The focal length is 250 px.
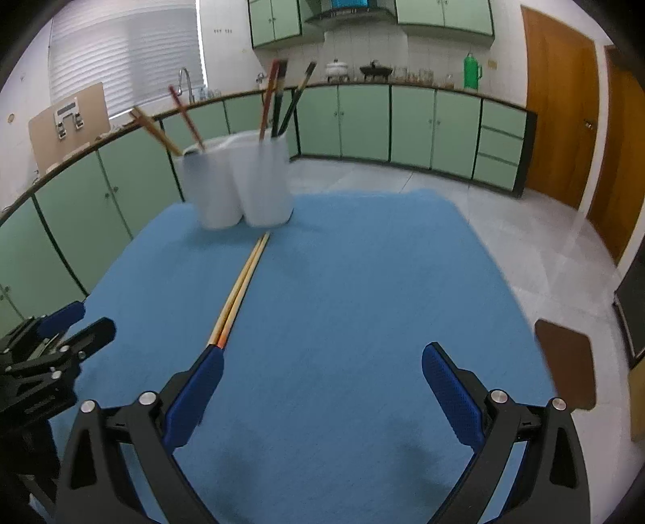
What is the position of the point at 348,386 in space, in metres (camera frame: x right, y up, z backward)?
(0.018, -0.077, -0.156)

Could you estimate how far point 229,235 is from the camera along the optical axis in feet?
1.033

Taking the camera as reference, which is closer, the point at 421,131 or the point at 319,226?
the point at 319,226

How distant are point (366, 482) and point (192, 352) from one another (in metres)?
0.166

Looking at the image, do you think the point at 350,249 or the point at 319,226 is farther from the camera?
the point at 319,226

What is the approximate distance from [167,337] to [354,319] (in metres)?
0.172

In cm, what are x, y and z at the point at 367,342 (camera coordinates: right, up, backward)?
(3.5, -5.2, -18.2)

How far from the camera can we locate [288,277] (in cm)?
24.3

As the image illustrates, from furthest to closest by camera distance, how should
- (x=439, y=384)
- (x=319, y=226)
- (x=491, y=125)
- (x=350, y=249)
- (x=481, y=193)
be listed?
(x=481, y=193)
(x=491, y=125)
(x=319, y=226)
(x=350, y=249)
(x=439, y=384)

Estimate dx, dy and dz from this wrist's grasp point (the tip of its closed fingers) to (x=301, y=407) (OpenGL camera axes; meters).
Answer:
(-0.015, -0.052, -0.017)

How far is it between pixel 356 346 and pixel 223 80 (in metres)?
2.600

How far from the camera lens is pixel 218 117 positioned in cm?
132.9

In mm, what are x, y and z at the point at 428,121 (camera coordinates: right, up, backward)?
(822, 1173, -1521)

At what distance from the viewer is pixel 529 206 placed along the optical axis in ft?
4.658

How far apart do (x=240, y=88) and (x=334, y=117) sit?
41.36 inches

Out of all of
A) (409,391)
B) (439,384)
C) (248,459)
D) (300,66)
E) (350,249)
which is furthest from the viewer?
(300,66)

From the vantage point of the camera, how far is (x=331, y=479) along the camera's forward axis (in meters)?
0.108

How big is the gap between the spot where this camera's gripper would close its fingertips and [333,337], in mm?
60

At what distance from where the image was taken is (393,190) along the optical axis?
1.577 metres

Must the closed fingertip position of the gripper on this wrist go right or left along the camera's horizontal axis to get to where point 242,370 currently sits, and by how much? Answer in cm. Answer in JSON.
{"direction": "left", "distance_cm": 6.1}

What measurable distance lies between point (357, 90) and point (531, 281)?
1857 mm

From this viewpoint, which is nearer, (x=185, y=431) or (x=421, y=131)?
(x=185, y=431)

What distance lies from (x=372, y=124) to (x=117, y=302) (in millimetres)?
2122

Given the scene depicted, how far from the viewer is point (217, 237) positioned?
31.6cm

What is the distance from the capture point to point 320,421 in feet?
0.456

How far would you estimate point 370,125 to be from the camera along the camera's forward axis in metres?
1.793

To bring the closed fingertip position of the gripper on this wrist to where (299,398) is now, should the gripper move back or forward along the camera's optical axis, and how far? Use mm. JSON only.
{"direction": "forward", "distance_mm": 23}
